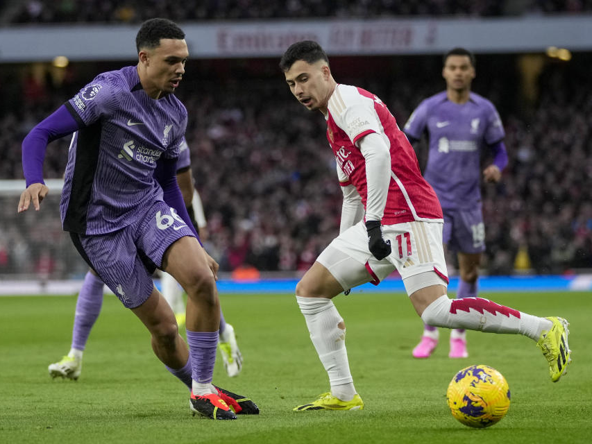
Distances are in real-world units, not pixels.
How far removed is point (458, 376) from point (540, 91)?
186 ft

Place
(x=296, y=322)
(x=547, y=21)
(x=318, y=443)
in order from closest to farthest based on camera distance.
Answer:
(x=318, y=443), (x=296, y=322), (x=547, y=21)

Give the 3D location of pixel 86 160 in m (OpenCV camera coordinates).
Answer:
(-1.24, -0.36, 10.74)

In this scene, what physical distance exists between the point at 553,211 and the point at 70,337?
29567mm

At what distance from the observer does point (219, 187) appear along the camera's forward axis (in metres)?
55.5

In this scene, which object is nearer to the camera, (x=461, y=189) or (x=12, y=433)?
(x=12, y=433)

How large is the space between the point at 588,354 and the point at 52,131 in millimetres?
9475

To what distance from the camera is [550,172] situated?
180ft

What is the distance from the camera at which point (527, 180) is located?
54630 millimetres

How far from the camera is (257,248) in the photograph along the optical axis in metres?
49.6

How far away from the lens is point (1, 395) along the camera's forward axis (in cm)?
1323

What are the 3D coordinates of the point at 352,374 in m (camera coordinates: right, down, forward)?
(0.49, 1.32, 15.83)

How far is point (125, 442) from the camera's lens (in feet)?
29.1

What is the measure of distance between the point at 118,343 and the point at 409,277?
39.4ft

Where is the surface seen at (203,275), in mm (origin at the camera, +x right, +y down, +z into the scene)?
(-526, 300, 10294)

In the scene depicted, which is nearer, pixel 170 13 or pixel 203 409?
pixel 203 409

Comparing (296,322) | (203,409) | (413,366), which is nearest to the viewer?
(203,409)

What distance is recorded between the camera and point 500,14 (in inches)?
2446

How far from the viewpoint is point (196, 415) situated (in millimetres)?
10935

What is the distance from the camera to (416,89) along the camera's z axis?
67086mm

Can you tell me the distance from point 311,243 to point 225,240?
237 centimetres

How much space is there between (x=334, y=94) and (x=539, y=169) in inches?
1767
